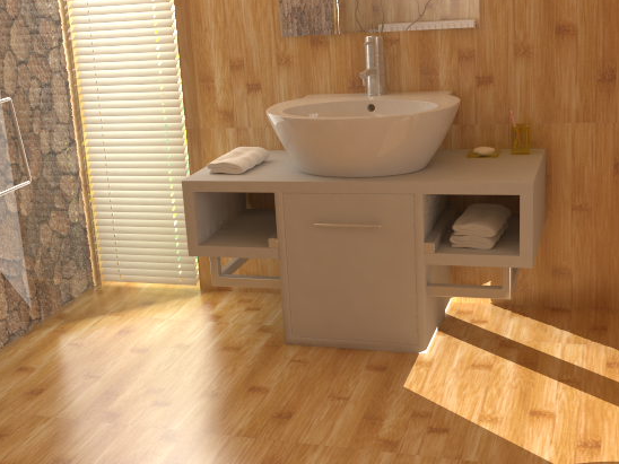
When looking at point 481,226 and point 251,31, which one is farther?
point 251,31

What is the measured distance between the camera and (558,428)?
8.99ft

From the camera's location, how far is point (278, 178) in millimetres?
3285

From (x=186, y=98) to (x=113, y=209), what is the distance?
58 cm

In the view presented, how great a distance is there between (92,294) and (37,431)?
123 centimetres

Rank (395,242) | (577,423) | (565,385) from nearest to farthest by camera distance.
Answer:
(577,423), (565,385), (395,242)

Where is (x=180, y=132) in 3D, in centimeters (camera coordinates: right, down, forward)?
(-50, -38, 386)

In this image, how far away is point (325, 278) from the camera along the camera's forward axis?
330 centimetres

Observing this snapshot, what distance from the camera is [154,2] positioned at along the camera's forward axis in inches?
146

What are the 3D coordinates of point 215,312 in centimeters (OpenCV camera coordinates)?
(-36, 30, 375)

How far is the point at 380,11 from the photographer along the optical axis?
11.5ft

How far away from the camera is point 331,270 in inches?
129

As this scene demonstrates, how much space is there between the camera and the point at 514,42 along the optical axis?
134 inches

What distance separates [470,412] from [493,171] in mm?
791

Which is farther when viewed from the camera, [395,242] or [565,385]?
[395,242]

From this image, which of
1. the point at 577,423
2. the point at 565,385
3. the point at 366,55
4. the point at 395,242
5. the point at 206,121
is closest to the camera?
the point at 577,423

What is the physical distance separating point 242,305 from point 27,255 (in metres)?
0.83

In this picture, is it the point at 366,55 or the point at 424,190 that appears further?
the point at 366,55

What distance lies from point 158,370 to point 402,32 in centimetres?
143

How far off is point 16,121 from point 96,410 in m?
1.03

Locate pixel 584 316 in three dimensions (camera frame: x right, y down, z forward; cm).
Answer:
(94, 29, 352)

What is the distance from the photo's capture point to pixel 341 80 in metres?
3.61

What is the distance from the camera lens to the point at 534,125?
11.4 ft
